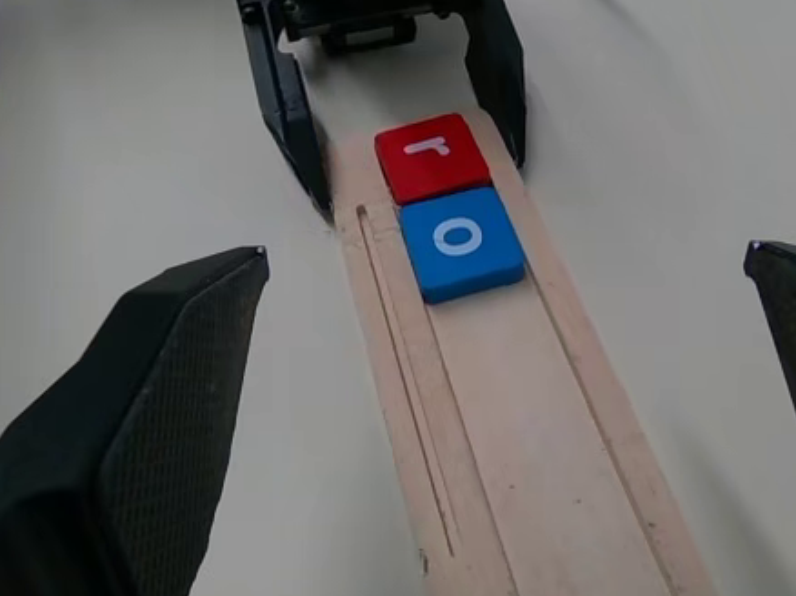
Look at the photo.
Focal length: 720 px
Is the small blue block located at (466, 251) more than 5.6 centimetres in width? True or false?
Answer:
false
